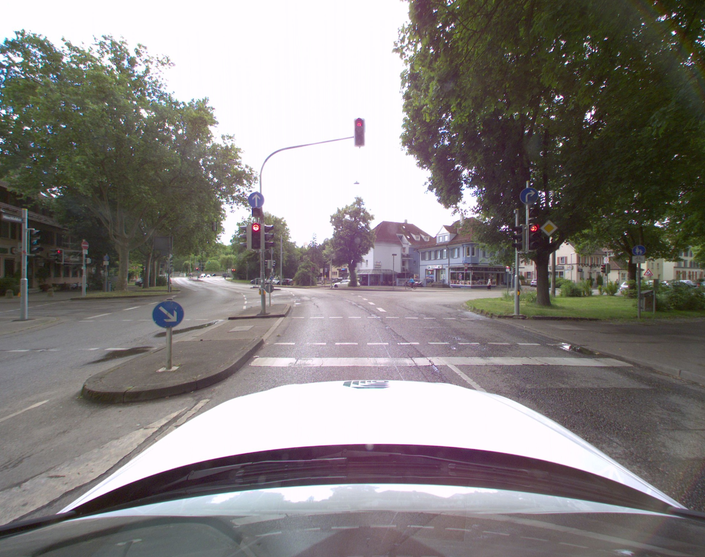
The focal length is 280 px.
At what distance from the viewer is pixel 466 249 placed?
42914mm

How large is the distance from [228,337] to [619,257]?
99.6 feet

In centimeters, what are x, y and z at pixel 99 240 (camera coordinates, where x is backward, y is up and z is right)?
(-2827, 371, -2479)

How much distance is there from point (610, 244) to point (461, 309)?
20.3 metres

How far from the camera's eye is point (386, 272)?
57.5 m

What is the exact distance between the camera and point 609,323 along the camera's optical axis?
9.59 metres

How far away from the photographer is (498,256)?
46.1 feet

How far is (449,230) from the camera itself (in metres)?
47.3

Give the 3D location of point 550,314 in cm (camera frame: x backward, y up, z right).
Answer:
(-1039, -136, 755)

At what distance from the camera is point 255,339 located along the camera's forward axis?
6.25 meters

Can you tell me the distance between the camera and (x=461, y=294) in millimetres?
26858

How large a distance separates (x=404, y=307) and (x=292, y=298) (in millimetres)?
9206

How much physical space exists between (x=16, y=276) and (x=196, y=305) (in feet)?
68.8

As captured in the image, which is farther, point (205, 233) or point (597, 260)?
point (597, 260)

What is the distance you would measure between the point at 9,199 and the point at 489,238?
3796 cm

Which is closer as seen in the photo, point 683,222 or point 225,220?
point 683,222

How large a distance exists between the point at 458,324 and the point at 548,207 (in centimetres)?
1027

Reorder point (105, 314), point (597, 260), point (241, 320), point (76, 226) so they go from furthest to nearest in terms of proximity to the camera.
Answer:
point (597, 260) > point (76, 226) > point (105, 314) > point (241, 320)

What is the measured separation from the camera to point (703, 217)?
549 inches

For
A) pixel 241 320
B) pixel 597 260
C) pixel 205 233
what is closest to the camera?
pixel 241 320

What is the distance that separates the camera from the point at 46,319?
11.0 metres

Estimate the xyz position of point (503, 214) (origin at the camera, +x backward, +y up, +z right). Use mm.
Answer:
(-14630, 3369, 8117)

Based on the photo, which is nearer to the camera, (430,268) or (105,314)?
(105,314)
